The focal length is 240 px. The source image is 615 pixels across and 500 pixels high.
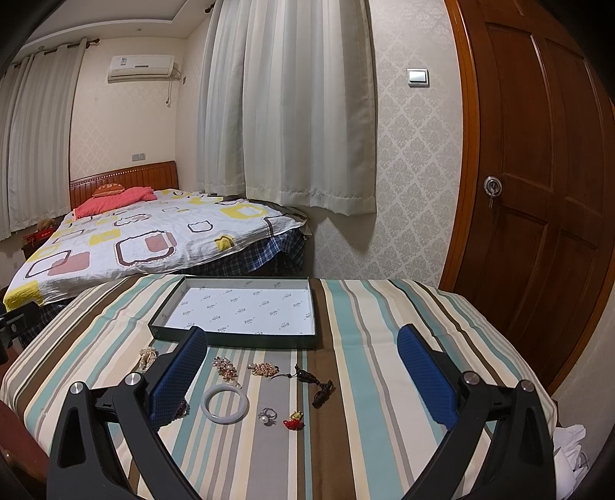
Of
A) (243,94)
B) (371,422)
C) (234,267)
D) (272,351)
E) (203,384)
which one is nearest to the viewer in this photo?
(371,422)

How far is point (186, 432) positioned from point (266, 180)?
48.04 inches

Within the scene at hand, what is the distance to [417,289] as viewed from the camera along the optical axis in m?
0.623

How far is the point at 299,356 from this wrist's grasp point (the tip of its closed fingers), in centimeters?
29.3

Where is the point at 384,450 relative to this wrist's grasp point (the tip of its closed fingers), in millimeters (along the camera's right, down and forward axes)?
(109, 205, 88)

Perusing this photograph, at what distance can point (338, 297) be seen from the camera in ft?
1.849

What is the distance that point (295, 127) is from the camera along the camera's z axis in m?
0.979

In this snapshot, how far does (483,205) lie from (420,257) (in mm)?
345

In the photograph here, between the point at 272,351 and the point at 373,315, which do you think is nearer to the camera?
the point at 272,351

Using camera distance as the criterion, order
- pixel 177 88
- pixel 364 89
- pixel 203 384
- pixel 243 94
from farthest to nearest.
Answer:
1. pixel 177 88
2. pixel 243 94
3. pixel 364 89
4. pixel 203 384

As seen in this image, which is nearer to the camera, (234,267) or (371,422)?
(371,422)

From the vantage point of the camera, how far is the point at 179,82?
2015 millimetres

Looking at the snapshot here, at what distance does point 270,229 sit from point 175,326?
73.0 cm

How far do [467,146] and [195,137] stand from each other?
7.778 ft

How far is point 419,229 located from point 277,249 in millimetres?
616

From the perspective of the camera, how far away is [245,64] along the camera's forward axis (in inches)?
40.70

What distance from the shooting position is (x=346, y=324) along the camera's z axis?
0.474 meters

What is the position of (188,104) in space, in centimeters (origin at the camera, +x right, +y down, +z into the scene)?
(-123.5, -176.6, 196.0)

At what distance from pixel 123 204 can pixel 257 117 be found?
5.104 ft

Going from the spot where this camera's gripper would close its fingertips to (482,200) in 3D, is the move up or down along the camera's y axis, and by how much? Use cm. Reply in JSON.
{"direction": "up", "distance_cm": 25.7}

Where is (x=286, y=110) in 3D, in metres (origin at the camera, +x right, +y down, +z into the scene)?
(-0.060, -0.730, 0.952)

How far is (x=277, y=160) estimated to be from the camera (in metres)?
1.085

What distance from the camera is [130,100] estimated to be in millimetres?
1691

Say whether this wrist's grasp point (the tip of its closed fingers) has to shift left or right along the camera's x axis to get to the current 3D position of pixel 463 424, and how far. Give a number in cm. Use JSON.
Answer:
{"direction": "right", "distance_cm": 4.6}

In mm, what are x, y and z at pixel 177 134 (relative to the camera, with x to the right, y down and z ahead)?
(-1502, -1593, 2287)

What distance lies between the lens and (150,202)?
1.792 m

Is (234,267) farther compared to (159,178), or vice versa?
(159,178)
